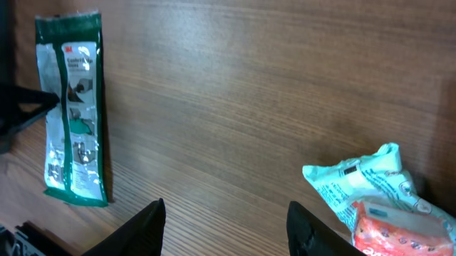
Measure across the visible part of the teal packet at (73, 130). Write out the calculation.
True size ~ 29.7 cm
Endpoints: (67, 15), (77, 204)
Size in the image = sqrt((77 - 67)**2 + (204 - 15)**2) = 189 px
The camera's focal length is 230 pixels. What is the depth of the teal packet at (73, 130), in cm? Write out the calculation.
Distance from the camera = focal length * true size / size in the image = 230 * 29.7 / 189 = 36.1 cm
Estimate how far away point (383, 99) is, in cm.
20.1
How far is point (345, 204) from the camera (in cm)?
19.6
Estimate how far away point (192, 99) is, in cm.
27.7
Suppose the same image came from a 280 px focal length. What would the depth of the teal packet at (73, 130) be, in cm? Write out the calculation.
Distance from the camera = focal length * true size / size in the image = 280 * 29.7 / 189 = 44.0 cm
